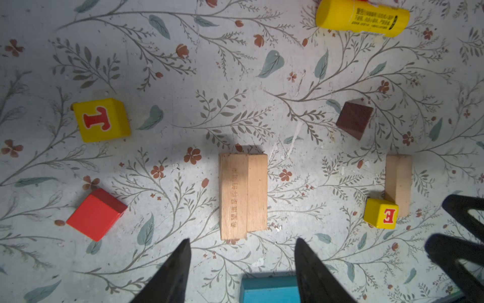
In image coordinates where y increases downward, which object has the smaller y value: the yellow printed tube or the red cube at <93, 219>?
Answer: the yellow printed tube
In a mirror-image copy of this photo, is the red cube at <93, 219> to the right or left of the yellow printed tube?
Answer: right
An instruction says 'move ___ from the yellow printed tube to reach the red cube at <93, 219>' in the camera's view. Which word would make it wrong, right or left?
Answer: right
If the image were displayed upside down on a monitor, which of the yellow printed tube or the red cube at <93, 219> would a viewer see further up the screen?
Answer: the red cube
